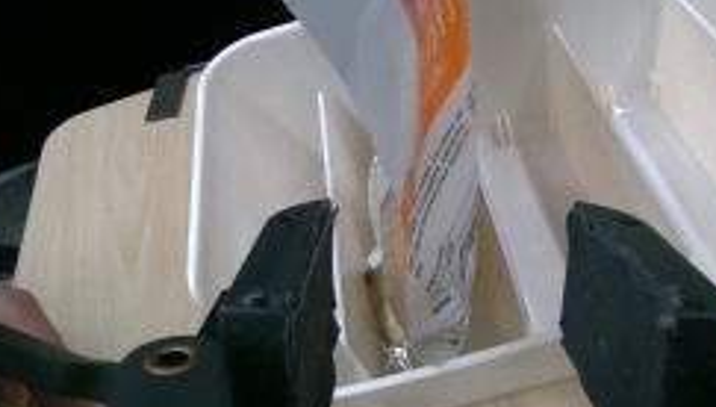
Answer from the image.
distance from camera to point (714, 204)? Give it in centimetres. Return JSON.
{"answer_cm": 25.9}
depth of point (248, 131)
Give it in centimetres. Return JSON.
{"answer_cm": 27.5}
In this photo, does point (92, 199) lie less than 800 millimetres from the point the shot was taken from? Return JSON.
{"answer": true}
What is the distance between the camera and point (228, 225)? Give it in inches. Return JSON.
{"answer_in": 9.0}
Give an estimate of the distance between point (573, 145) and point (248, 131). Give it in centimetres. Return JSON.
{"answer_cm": 14.2}
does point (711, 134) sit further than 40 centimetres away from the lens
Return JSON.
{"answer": false}
